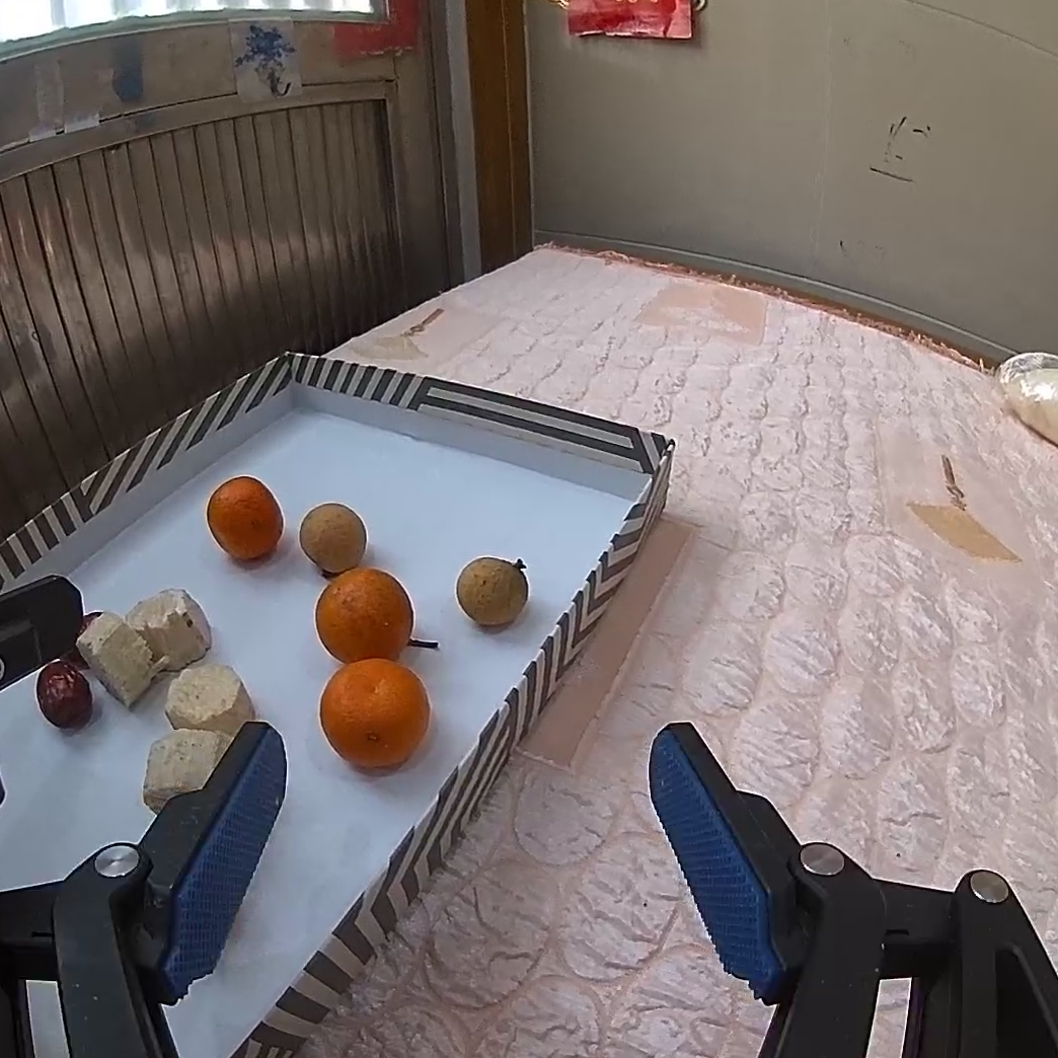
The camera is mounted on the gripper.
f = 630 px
Which image half, right or left, should the arm drop a lid in so it shares a side with the small brown round fruit at pixel (61, 687)?
left
Hit the beige crumbly chunk at pixel (208, 696) sideways toward the nearest side edge of the frame. Which way is that, right or left?
left
Would it be wrong to deny that the beige crumbly chunk at pixel (208, 696) is to the left of the small round brownish fruit at pixel (489, 591), from the camera's perspective?
yes
